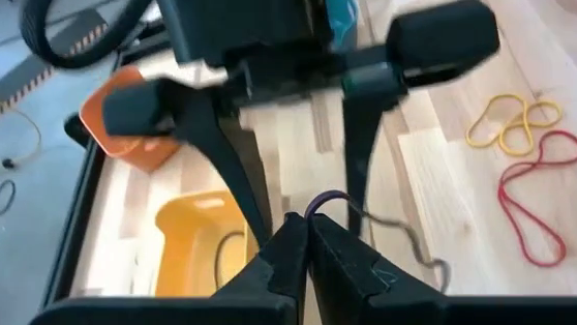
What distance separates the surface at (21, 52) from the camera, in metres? 2.839 metres
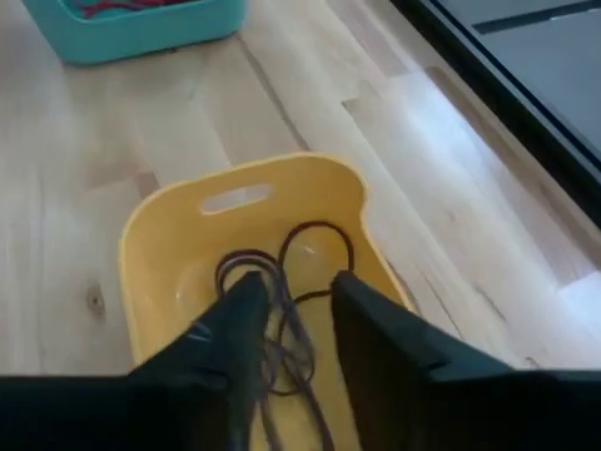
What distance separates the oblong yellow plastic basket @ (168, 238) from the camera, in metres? 0.171 metres
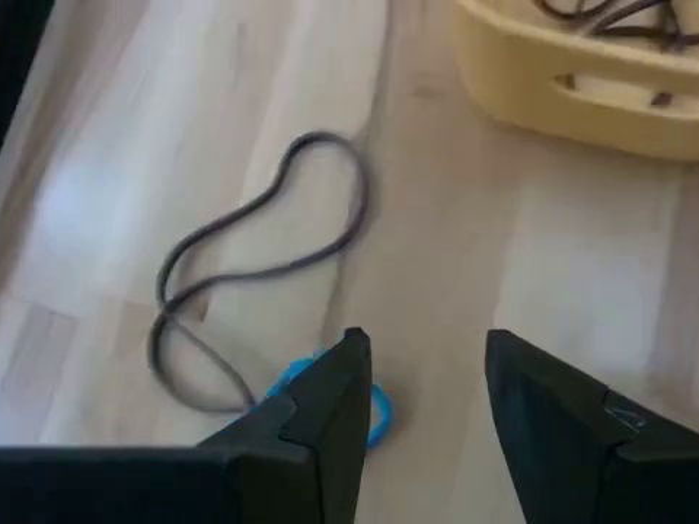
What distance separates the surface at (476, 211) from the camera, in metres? 0.140 metres
